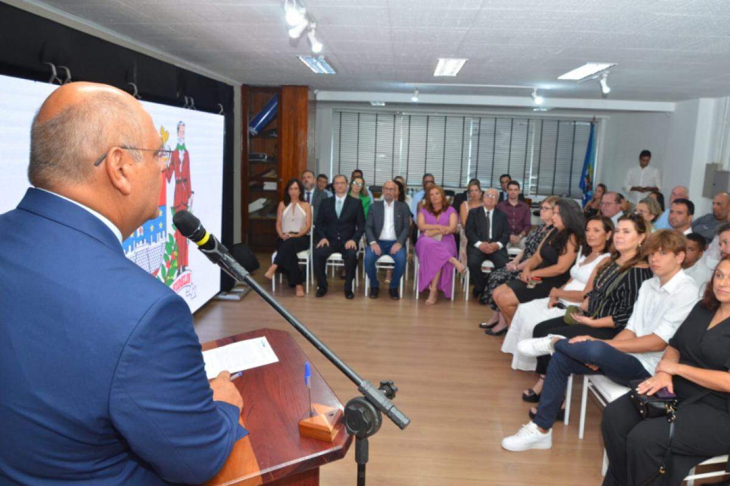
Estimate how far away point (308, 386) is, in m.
1.488
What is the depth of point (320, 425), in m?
1.311
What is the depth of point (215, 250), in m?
1.256
